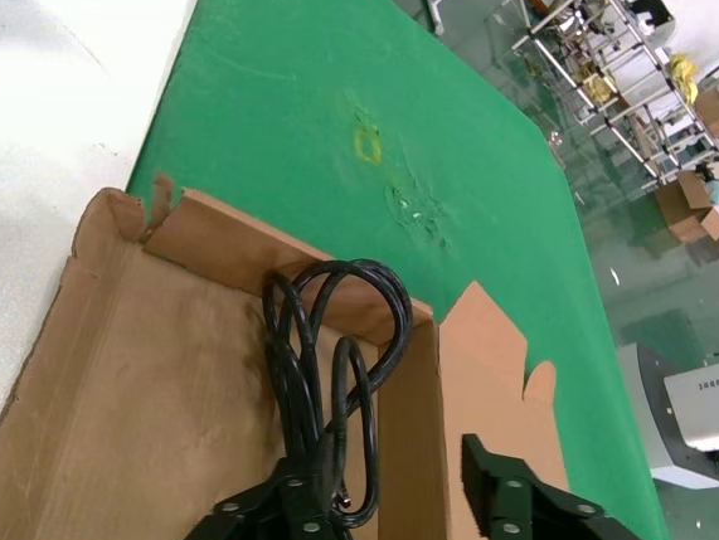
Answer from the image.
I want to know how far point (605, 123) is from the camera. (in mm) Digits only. 4578
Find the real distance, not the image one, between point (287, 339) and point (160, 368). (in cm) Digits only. 6.5
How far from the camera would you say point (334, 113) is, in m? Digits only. 0.443
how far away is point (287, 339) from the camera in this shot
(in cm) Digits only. 26.9
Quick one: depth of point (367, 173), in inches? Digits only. 17.2
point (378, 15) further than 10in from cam yes
